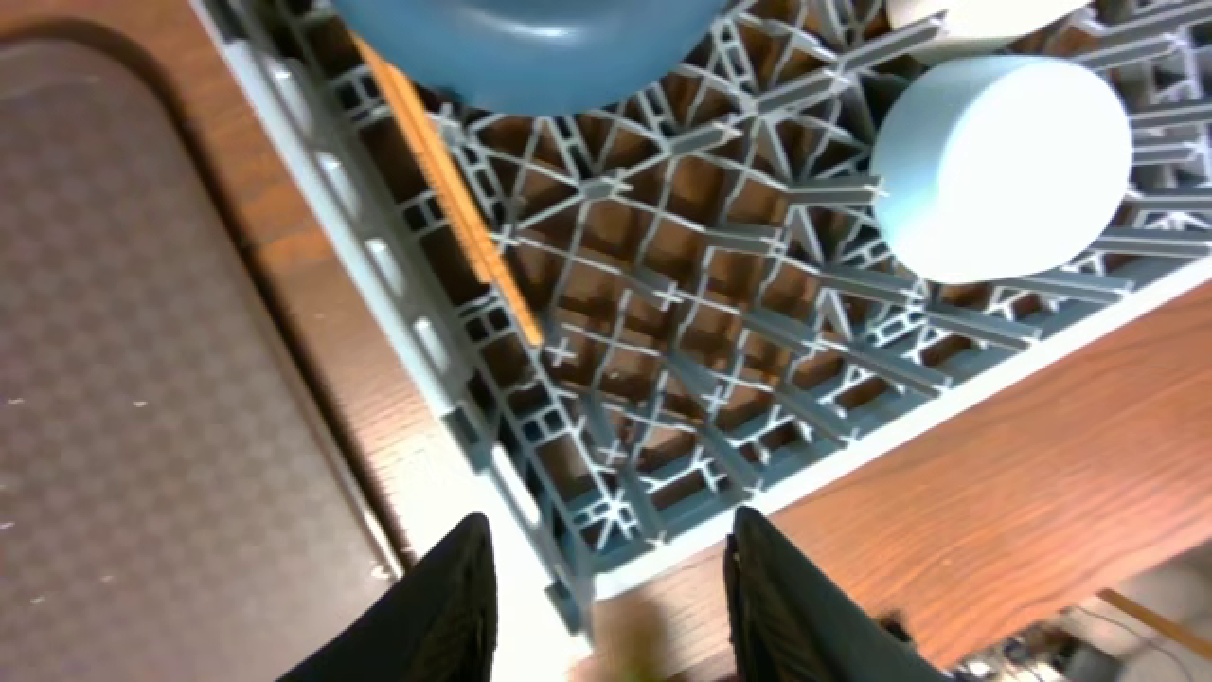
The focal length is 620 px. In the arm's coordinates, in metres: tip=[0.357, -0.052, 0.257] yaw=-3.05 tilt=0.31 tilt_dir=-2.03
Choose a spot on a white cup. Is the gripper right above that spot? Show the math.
White cup: at (1004, 141)
Spot straight below the gripper: (528, 329)
Gap right in the picture ~ 0.211 m
Gap up in the picture ~ 0.094 m
Picture right, in the arm's axes = (cos(yaw), sin(yaw)) = (cos(-3.05), sin(-3.05)) = (-0.996, -0.091)
Picture up, in the arm's axes = (-sin(yaw), cos(yaw)) = (0.091, -0.996)
Move = gap right * picture right + gap up * picture up = 0.211 * (-0.996, -0.091) + 0.094 * (0.091, -0.996) = (-0.202, -0.113) m
Goal = tip + move = (0.357, -0.052) + (-0.202, -0.113) = (0.155, -0.165) m
Distance to move = sqrt((-0.202)**2 + (-0.113)**2) = 0.231 m
Lined up (within 0.02 m)? 0.231 >= 0.02, so no
